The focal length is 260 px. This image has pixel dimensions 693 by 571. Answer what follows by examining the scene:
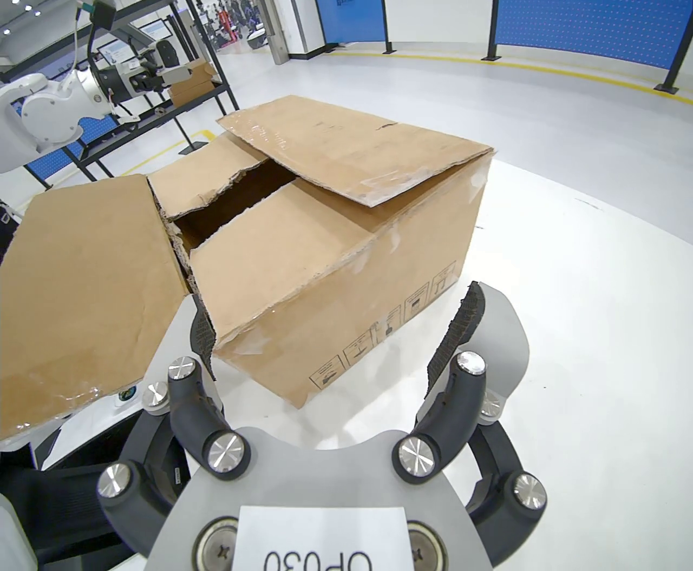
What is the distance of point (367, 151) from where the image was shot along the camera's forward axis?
0.729ft

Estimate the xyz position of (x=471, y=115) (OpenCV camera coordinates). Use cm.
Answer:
(98.6, -112.7, 174.6)

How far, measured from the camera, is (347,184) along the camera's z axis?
18.8 cm

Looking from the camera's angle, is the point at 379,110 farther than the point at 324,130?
Yes

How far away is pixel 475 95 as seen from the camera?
1913mm

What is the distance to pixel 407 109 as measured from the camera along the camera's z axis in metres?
2.033

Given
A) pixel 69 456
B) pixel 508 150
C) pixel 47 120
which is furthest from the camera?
pixel 508 150

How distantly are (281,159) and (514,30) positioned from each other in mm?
3198

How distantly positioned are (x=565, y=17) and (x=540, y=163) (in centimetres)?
160.6

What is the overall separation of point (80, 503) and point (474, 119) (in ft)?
8.261

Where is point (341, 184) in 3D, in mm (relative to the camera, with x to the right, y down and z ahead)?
(6, -67, 189)

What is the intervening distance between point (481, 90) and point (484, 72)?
40.9cm

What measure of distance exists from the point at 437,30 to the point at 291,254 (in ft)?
12.158

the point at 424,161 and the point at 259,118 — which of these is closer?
the point at 424,161

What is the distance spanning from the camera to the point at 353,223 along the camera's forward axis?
0.195 m

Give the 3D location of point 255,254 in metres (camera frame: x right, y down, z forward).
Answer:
(-0.059, -0.017, 0.203)

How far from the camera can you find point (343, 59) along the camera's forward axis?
330.2 cm

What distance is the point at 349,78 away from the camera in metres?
2.783

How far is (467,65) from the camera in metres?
2.313

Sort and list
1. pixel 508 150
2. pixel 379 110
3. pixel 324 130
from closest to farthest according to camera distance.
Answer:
pixel 324 130 → pixel 508 150 → pixel 379 110

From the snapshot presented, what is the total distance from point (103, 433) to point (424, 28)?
406.0 centimetres

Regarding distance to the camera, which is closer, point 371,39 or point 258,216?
point 258,216

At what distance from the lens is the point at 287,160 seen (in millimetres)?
238
